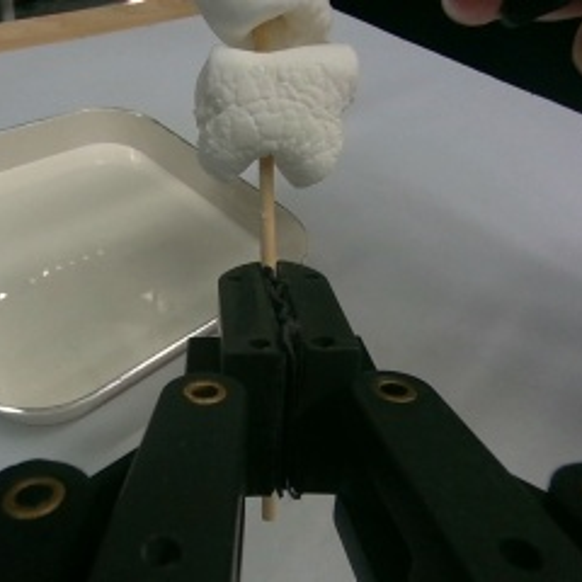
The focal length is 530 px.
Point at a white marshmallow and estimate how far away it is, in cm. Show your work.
Pixel: (272, 95)
Edge pixels: (276, 52), (276, 166)
Size in pixels = 166 - 52 = 114 px
Real size ≈ 2.3 cm
Distance from the camera = focal length * real size / size in pixels = 530 * 2.3 / 114 = 10.7 cm
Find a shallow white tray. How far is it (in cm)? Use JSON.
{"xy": [52, 234], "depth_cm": 23.1}
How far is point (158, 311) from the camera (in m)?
0.208
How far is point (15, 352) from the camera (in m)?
0.185
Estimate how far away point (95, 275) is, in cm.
21.7
